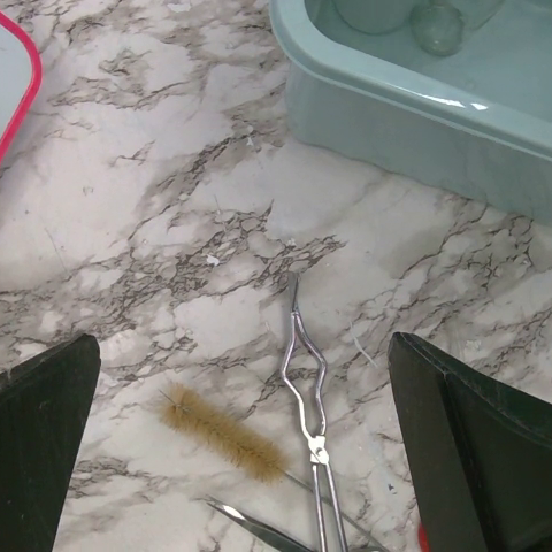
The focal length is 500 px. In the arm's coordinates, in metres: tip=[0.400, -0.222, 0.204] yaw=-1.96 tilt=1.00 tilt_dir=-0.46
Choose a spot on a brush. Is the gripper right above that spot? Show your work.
Brush: at (224, 435)
Where the gripper would land: (225, 345)
Gap right in the picture ≈ -0.001 m
Gap up in the picture ≈ -0.056 m
Picture right, in the arm's axes = (cos(yaw), sin(yaw)) = (cos(-1.96), sin(-1.96)) = (-0.379, -0.925)
Picture up, in the arm's axes = (-sin(yaw), cos(yaw)) = (0.925, -0.379)
Move = gap right × picture right + gap up × picture up = -0.001 × (-0.379, -0.925) + (-0.056) × (0.925, -0.379) = (-0.051, 0.022) m
Goal = tip + move = (0.400, -0.222) + (-0.051, 0.022) = (0.349, -0.200) m
Length of the move = √((-0.051)² + 0.022²) = 0.056 m
Lined up (within 0.02 m)? 0.056 ≥ 0.02, so no
